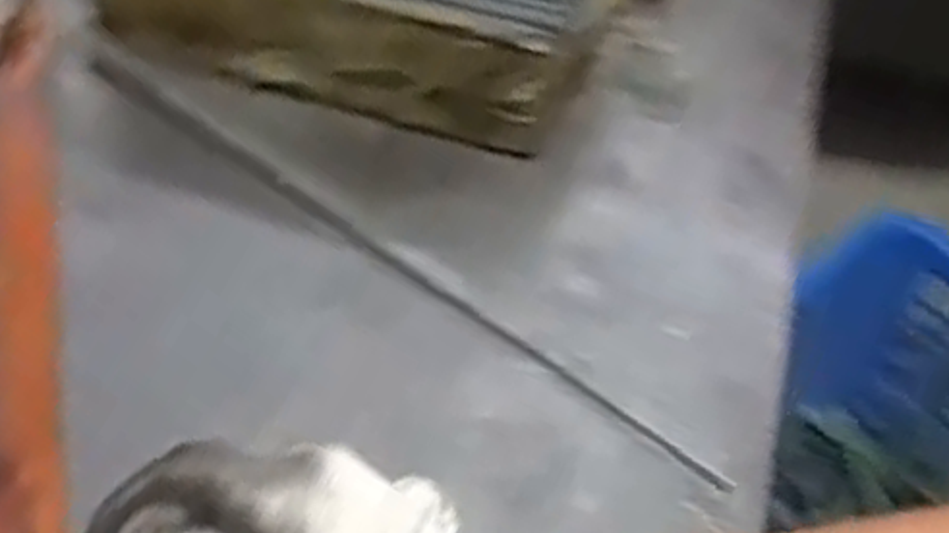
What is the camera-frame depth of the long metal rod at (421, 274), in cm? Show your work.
Opposite edges: (94, 50), (725, 476)
Actual span across the line of sight ≈ 32.4 cm
Span in the image = √((725 - 94)² + (476 - 50)²) = 761 px
Focal length ≈ 1310 px
Depth = focal length · actual span / span in the image = 1310 · 32.4 / 761 = 55.8 cm
